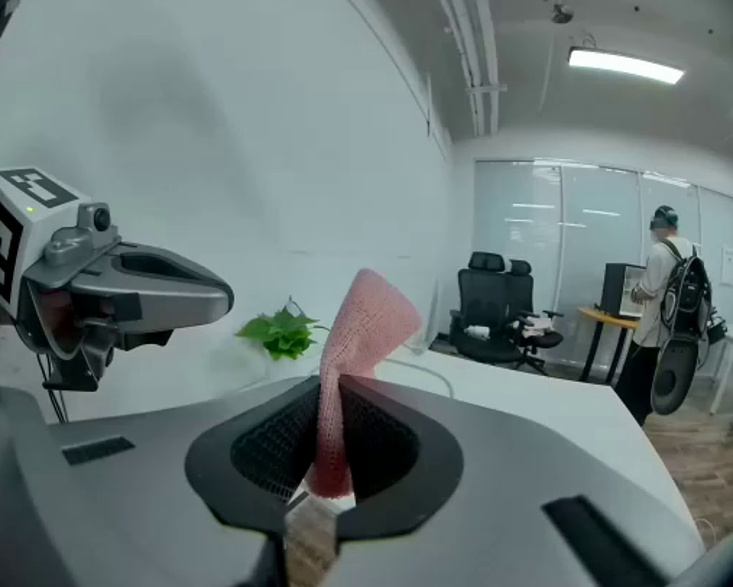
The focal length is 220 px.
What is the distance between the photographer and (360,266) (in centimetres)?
85.9

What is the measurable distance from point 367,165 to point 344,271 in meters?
0.436

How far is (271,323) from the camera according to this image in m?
0.443

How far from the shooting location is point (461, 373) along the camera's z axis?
629 millimetres

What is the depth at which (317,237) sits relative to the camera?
0.609 metres

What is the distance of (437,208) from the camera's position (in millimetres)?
1921

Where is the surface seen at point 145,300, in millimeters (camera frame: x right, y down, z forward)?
(-132, 8, 94)

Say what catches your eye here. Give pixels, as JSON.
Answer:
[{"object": "pink cloth", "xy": [362, 324]}]

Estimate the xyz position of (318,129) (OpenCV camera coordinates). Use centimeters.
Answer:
(-12.9, -47.4, 51.6)

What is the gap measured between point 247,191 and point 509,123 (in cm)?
330.3

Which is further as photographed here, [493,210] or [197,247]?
[493,210]

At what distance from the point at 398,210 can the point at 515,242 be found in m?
2.141

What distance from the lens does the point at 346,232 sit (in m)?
0.730

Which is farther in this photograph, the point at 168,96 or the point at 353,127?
the point at 353,127

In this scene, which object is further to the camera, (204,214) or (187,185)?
(204,214)

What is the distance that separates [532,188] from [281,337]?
313.6 cm

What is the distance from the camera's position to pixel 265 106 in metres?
0.359

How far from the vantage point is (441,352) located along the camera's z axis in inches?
101.20
